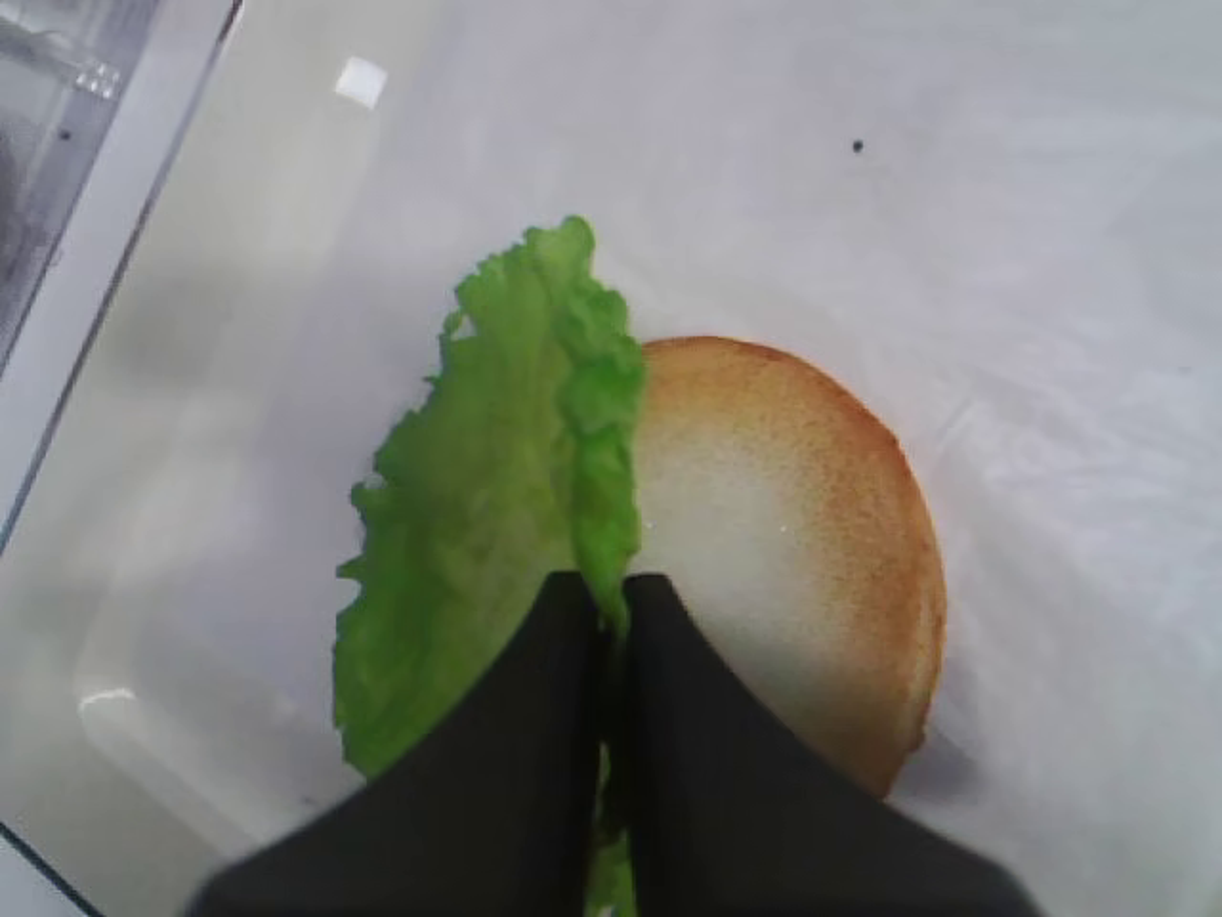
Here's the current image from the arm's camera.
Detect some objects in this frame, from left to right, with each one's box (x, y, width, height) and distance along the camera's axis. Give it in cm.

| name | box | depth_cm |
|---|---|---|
| clear plastic container | [0, 0, 160, 365] | 23.9 |
| toasted bread bun | [634, 336, 311, 459] | 15.6 |

